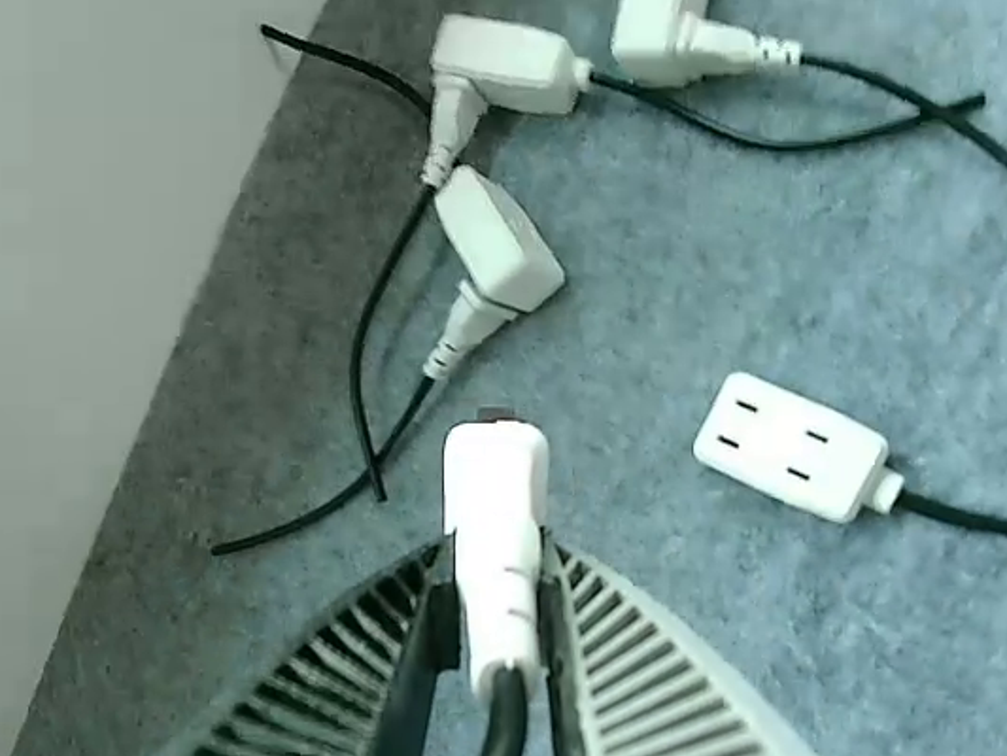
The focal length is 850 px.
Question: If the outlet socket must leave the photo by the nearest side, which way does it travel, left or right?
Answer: right

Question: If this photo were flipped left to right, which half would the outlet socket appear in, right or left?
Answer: left

